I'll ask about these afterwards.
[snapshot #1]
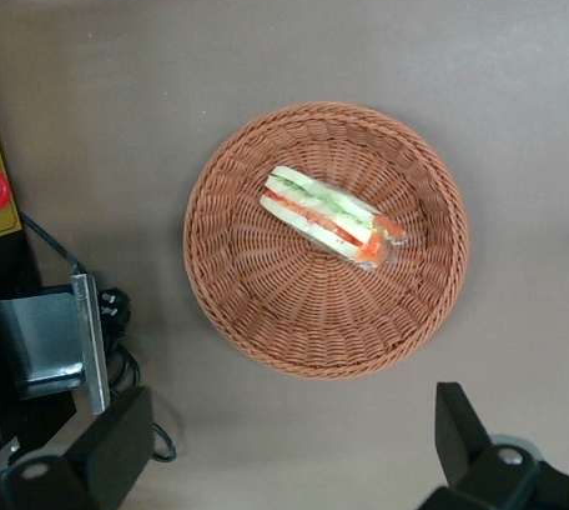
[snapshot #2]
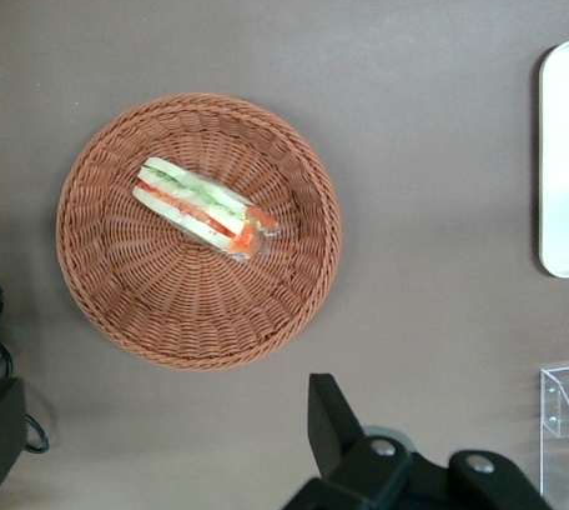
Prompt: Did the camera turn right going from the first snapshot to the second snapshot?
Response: Yes.

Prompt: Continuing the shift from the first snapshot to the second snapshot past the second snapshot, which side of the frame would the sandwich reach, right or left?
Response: Left.

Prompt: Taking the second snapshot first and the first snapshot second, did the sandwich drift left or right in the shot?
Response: Right.

